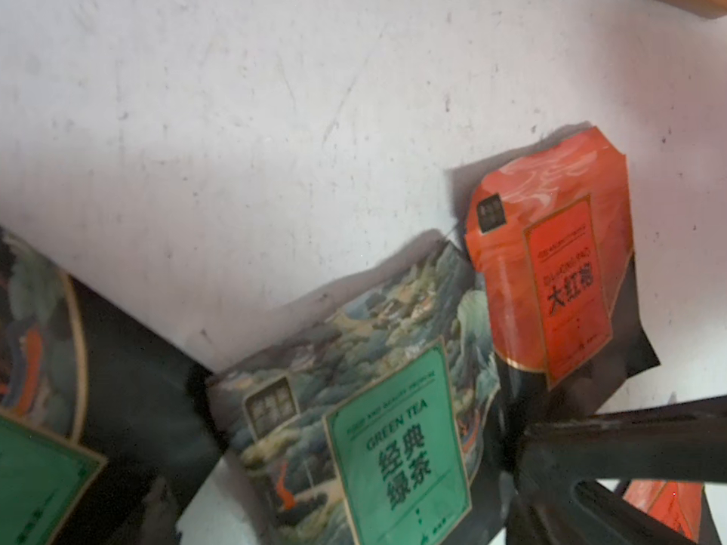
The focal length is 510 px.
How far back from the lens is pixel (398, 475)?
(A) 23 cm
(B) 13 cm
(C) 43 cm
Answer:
(B) 13 cm
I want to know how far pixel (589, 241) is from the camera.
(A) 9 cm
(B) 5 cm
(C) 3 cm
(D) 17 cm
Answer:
(D) 17 cm
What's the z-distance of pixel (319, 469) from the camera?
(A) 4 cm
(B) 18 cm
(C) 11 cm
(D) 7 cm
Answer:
(C) 11 cm
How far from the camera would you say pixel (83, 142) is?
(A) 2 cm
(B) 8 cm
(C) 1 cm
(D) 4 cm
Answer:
(B) 8 cm
